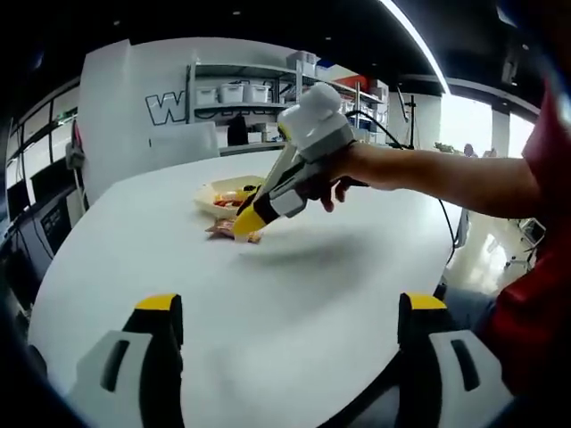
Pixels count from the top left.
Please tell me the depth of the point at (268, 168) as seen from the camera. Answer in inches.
29.0 in

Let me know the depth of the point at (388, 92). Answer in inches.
158.4 in

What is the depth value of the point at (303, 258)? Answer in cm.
24.8 cm

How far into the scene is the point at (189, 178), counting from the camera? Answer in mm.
637 mm

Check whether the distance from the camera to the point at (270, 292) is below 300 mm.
yes

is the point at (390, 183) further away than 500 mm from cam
no

